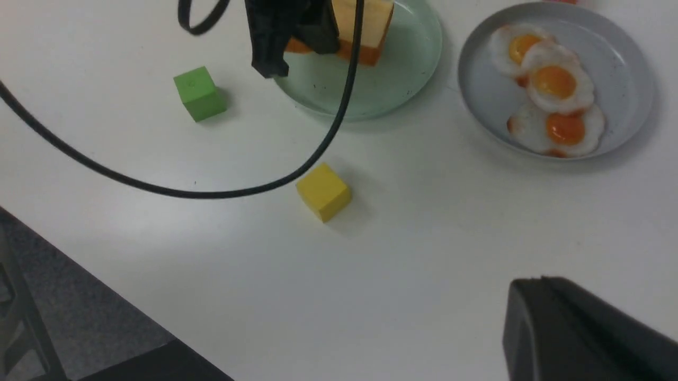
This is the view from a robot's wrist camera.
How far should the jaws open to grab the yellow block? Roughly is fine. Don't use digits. two inches
